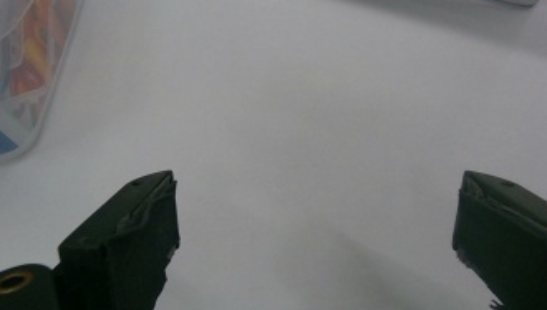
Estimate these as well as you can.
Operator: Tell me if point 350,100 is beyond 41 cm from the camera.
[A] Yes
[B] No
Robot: [B] No
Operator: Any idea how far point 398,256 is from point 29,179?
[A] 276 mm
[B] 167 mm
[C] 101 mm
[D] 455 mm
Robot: [B] 167 mm
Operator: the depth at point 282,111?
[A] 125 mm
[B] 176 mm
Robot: [B] 176 mm
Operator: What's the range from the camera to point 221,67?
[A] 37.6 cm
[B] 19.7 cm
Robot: [B] 19.7 cm
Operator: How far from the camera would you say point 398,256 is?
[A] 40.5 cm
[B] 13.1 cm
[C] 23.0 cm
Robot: [B] 13.1 cm
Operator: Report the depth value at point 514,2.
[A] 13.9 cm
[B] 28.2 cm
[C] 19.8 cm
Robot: [C] 19.8 cm
